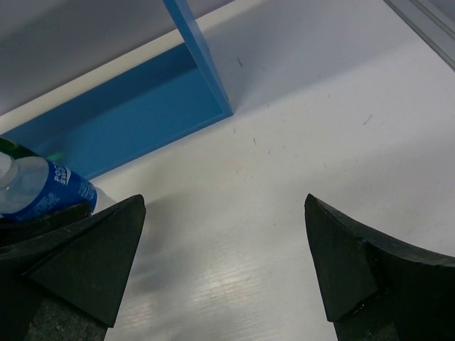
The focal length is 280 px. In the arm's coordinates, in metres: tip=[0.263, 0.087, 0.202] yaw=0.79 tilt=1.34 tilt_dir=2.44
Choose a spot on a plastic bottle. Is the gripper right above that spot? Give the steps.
Plastic bottle: at (38, 187)
Going straight down, the gripper lands at: (285, 256)
Gap right in the image ≈ -0.185 m
Gap up in the image ≈ 0.043 m
Image right, in the arm's axes = (cos(yaw), sin(yaw)) = (cos(0.79), sin(0.79)) = (0.704, 0.710)
Image up, in the arm's axes = (-sin(yaw), cos(yaw)) = (-0.710, 0.704)
Move = gap right × image right + gap up × image up = -0.185 × (0.704, 0.710) + 0.043 × (-0.710, 0.704) = (-0.161, -0.101) m
New position = tip + move = (0.263, 0.087) + (-0.161, -0.101) = (0.102, -0.014) m
Distance to move = √((-0.161)² + (-0.101)²) = 0.190 m
Lined up (within 0.02 m)? 0.190 ≥ 0.02, so no
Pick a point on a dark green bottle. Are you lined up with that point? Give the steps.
Dark green bottle: at (16, 150)
Going straight down, the gripper lands at: (285, 256)
Gap right in the image ≈ -0.374 m
Gap up in the image ≈ 0.157 m
Image right, in the arm's axes = (cos(yaw), sin(yaw)) = (cos(0.79), sin(0.79)) = (0.704, 0.710)
Image up, in the arm's axes = (-sin(yaw), cos(yaw)) = (-0.710, 0.704)
Move = gap right × image right + gap up × image up = -0.374 × (0.704, 0.710) + 0.157 × (-0.710, 0.704) = (-0.375, -0.155) m
New position = tip + move = (0.263, 0.087) + (-0.375, -0.155) = (-0.112, -0.068) m
Distance to move = √((-0.375)² + (-0.155)²) = 0.406 m
Lined up (within 0.02 m)? 0.406 ≥ 0.02, so no
